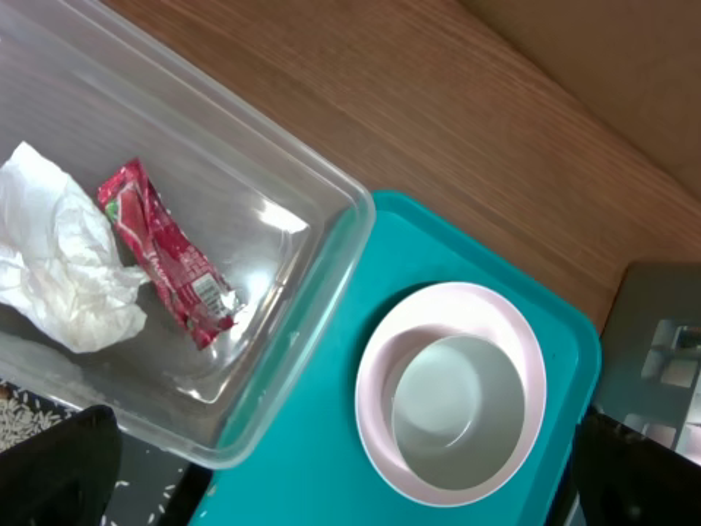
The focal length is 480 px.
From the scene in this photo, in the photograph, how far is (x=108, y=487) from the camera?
91mm

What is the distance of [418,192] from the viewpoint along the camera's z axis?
42.6 centimetres

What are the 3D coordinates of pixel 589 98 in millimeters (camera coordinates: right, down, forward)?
(248, -171, 489)

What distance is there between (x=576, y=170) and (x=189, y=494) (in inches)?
18.31

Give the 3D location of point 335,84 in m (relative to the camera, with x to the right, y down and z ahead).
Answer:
(-0.013, -0.153, 0.406)

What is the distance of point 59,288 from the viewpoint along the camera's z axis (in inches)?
11.39

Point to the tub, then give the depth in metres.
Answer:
(317, 240), 0.382 metres

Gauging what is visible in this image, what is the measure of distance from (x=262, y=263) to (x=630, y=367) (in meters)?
0.356

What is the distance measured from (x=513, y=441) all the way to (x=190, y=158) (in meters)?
0.350

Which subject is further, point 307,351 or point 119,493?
point 119,493

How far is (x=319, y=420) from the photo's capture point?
14.91 inches

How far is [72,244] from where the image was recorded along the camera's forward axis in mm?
298

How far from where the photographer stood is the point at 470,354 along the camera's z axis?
16.44 inches

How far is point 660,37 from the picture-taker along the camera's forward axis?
0.392 m

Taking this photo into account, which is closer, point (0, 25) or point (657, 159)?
point (0, 25)

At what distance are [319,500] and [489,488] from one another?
14.5cm

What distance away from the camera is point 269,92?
385mm

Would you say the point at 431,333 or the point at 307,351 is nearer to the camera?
the point at 307,351
